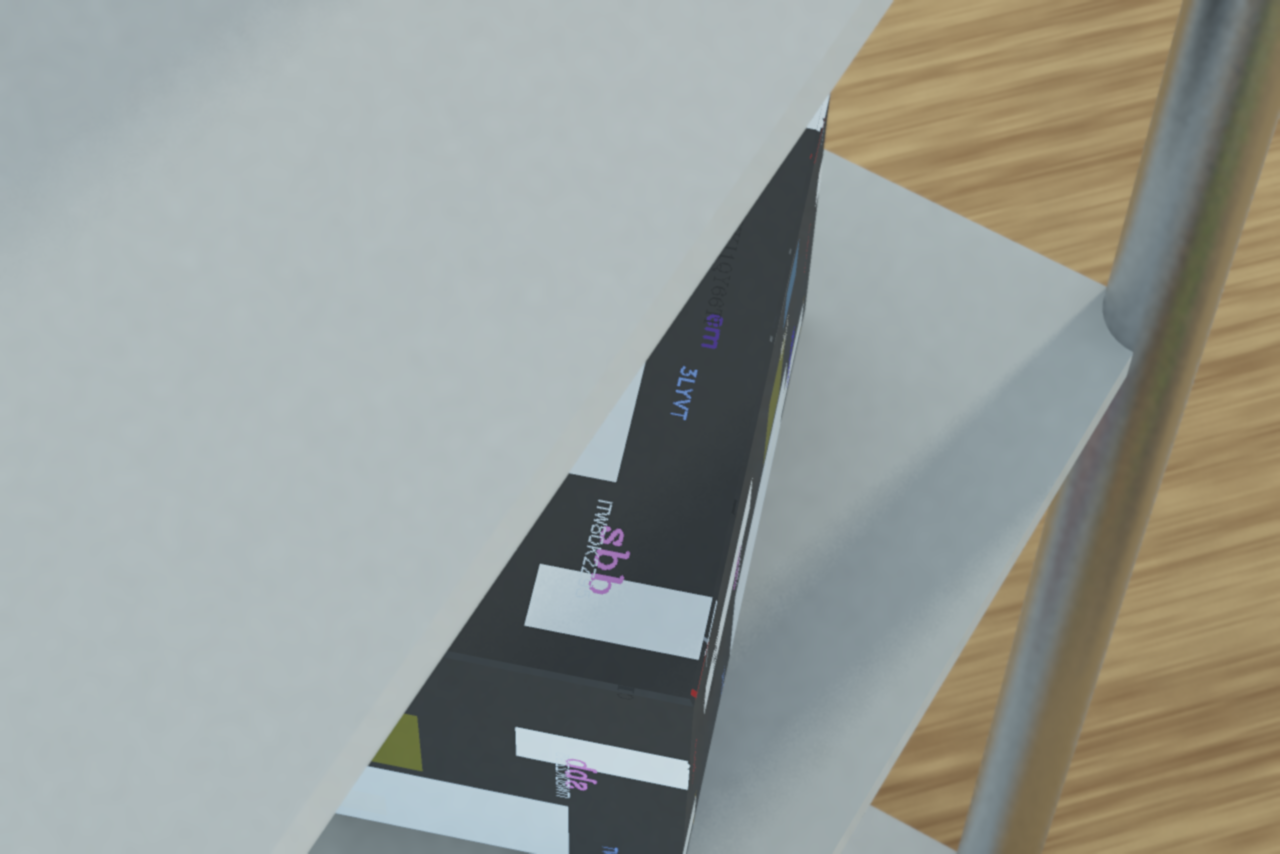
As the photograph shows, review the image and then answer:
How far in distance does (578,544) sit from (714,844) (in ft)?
0.257

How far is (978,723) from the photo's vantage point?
886 millimetres

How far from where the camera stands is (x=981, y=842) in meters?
0.820

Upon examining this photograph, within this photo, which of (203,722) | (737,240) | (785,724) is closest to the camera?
(203,722)

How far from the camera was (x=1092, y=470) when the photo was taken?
65.2 cm

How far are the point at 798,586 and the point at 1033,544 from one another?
0.338 metres

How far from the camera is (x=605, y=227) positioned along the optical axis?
292mm

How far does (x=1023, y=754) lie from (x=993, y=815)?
0.131 ft

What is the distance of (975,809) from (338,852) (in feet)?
0.945

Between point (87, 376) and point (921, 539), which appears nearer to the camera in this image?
point (87, 376)

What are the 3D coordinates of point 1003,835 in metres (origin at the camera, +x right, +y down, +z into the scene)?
(0.090, 0.101, 0.809)

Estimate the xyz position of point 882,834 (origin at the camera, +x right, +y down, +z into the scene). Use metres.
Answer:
(0.063, 0.107, 0.860)

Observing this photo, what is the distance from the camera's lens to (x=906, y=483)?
0.596 m

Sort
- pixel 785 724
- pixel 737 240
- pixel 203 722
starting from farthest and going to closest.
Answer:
pixel 785 724
pixel 737 240
pixel 203 722

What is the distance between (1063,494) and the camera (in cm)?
66.9

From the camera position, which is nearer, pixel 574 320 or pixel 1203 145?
pixel 574 320

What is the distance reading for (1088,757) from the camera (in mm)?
882

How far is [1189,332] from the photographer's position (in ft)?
1.980

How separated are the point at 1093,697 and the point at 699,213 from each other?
616mm

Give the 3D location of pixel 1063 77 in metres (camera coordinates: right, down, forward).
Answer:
(0.128, -0.106, 0.993)

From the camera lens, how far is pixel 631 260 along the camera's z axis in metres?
0.291

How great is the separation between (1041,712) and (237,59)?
18.67 inches
